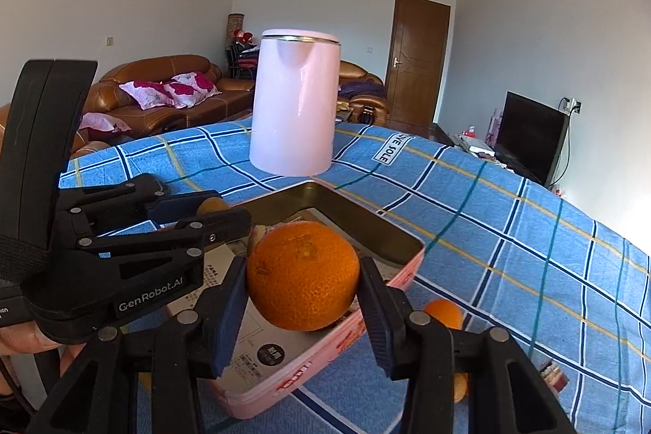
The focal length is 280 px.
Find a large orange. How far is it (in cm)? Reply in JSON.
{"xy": [303, 268], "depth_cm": 9.7}
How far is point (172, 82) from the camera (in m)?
2.506
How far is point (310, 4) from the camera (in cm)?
357.0
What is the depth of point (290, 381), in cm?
13.3
